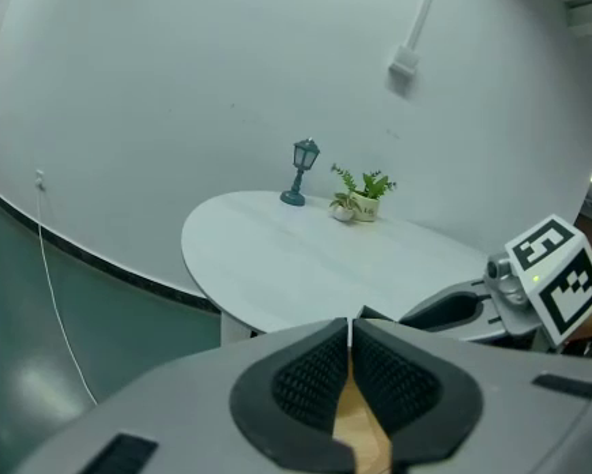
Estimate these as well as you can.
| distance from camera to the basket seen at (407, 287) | No basket visible |
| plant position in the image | (369, 191) |
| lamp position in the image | (305, 154) |
